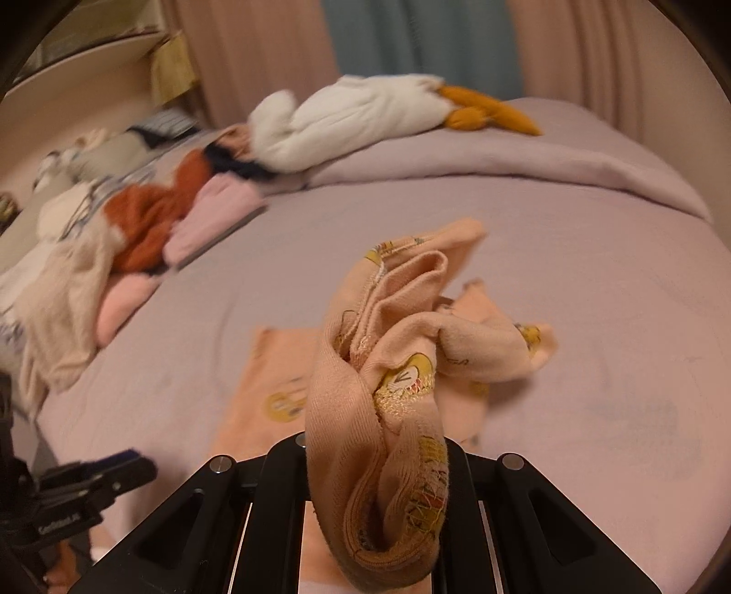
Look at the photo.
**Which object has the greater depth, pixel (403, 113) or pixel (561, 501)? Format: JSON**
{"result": "pixel (403, 113)"}

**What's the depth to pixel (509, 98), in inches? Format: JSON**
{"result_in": 33.2}

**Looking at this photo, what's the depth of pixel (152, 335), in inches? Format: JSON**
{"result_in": 14.4}

